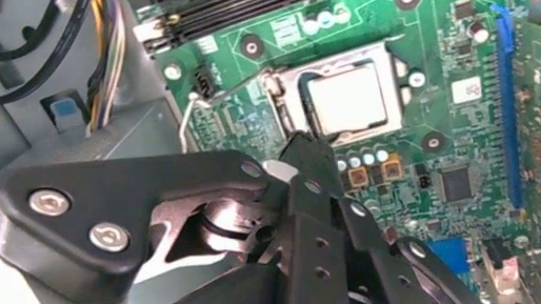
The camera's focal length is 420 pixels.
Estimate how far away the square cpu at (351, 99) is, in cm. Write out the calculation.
Real span ~ 3.4 cm
Edges: (315, 111), (380, 90)
Span in pixels = sqrt((380 - 315)**2 + (111 - 90)**2) = 68 px
Depth = focal length * real span / span in pixels = 420 * 3.4 / 68 = 21.0 cm
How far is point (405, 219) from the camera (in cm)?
25.1
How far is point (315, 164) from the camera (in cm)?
14.4
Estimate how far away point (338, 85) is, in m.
0.205
